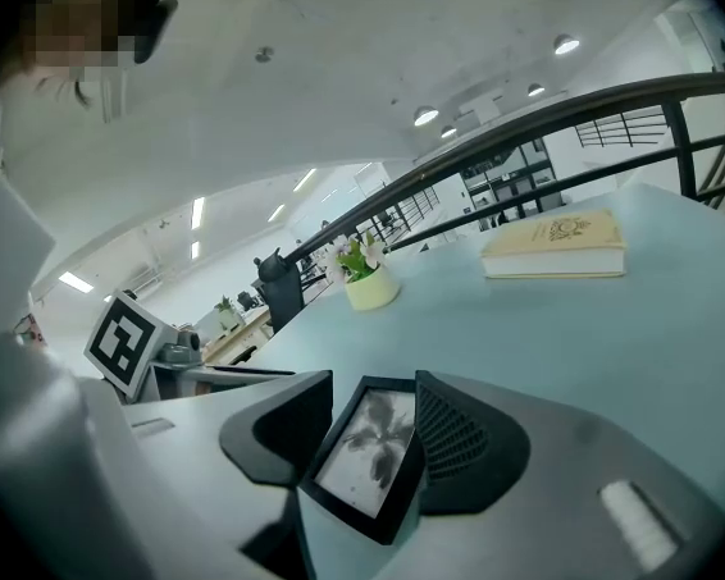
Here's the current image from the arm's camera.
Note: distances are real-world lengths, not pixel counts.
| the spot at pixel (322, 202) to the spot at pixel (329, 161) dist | 249 cm |
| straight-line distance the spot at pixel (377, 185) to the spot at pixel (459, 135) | 287 cm |
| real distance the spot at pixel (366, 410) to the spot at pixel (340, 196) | 565 cm |
